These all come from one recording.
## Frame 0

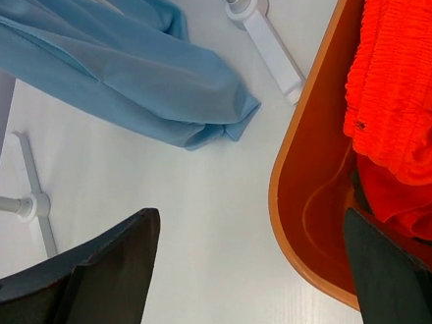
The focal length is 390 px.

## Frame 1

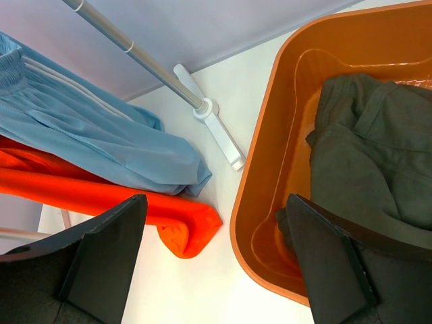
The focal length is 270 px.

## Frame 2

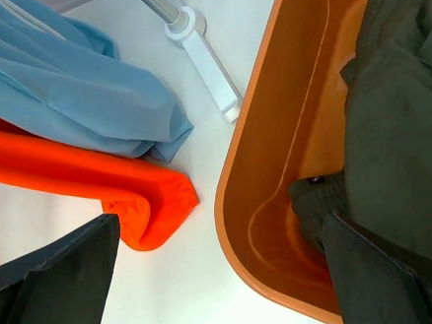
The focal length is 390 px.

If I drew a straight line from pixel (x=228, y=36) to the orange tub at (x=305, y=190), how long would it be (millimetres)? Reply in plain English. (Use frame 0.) Close to 339 millimeters.
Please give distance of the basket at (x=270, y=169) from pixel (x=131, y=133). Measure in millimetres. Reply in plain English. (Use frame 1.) About 263 millimeters, straight-line.
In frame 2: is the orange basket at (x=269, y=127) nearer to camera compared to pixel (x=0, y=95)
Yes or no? No.
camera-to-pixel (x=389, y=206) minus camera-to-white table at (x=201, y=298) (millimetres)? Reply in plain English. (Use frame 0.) Roughly -192 millimeters.
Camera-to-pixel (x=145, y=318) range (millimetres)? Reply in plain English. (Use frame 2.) 509 millimeters from the camera.
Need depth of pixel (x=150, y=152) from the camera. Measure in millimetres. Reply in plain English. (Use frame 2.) The depth is 551 millimeters.
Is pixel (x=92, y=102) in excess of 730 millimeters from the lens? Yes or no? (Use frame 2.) No.
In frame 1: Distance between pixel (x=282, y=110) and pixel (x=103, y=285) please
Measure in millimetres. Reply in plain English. Around 383 millimeters.
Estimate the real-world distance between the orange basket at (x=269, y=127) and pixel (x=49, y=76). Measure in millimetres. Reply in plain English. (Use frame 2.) Just about 203 millimeters.
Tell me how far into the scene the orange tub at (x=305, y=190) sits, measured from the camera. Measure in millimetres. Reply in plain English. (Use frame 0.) Depth: 325 millimeters.
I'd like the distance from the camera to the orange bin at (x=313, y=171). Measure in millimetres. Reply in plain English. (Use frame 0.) Maybe 332 millimeters.
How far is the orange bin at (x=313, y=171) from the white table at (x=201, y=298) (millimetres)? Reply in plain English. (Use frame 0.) 261 millimeters or so.
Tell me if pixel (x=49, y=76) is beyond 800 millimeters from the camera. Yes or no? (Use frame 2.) No.
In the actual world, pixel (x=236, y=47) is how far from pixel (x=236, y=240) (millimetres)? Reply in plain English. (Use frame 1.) Looks like 525 millimeters.
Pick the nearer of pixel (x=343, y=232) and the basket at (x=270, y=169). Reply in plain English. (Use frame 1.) The nearer one is pixel (x=343, y=232).
